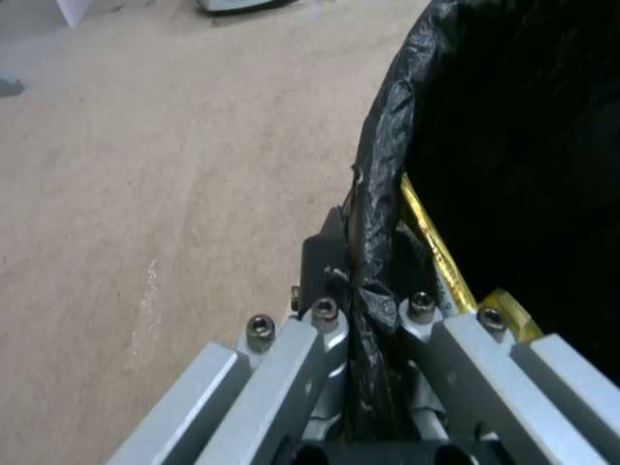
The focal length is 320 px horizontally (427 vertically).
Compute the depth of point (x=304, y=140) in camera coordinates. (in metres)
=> Point (x=304, y=140) sits about 0.666 m away.
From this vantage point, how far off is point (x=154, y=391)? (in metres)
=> Maybe 0.422 m.
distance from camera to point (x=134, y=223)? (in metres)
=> Approximately 0.605 m.
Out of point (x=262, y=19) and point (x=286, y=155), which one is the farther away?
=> It's point (x=262, y=19).
